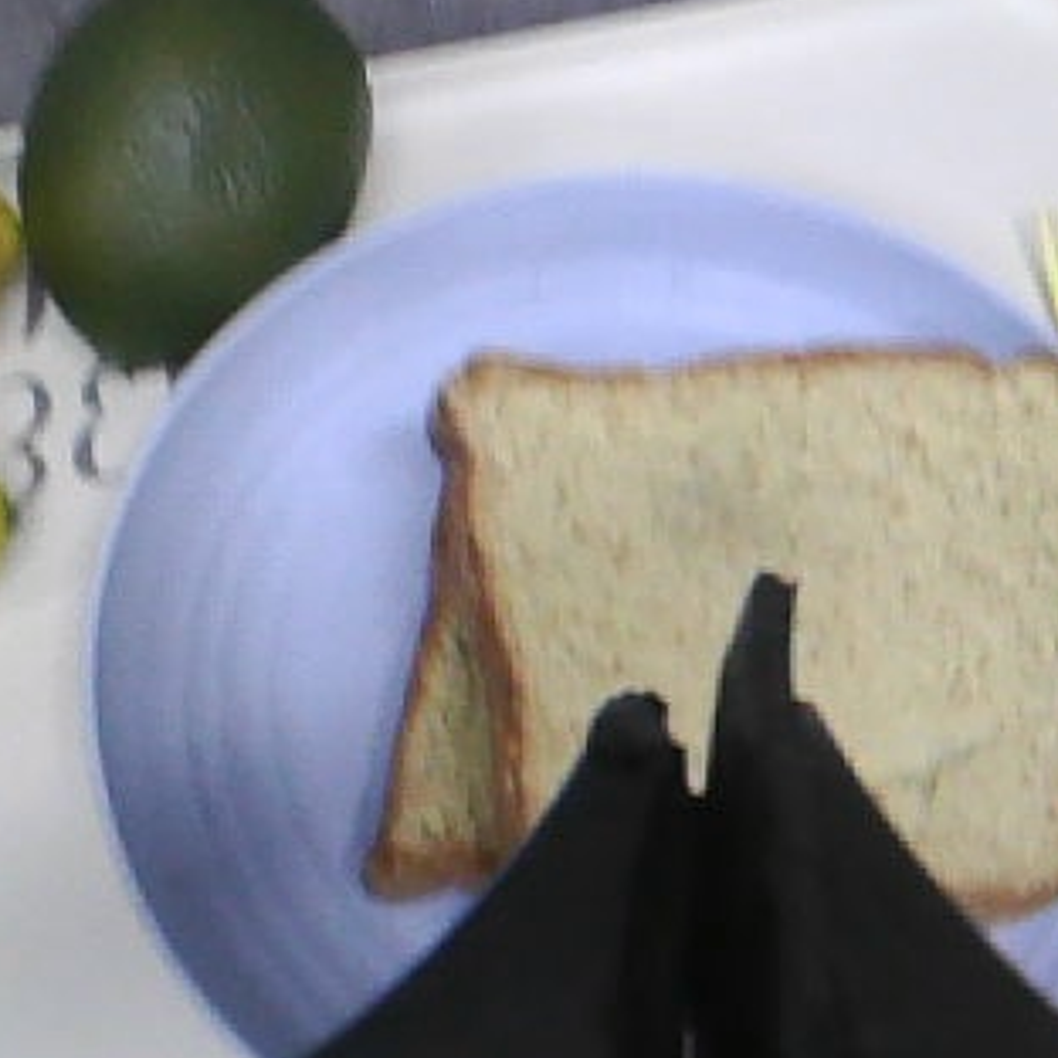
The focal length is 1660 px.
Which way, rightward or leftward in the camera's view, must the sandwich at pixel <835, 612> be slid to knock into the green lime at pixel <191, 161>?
leftward
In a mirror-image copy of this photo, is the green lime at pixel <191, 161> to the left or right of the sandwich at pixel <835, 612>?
right
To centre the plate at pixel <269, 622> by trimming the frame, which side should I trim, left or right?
right
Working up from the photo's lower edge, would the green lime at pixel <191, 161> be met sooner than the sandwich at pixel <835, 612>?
no
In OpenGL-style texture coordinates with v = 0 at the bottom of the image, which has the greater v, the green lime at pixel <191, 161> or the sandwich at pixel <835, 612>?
the green lime
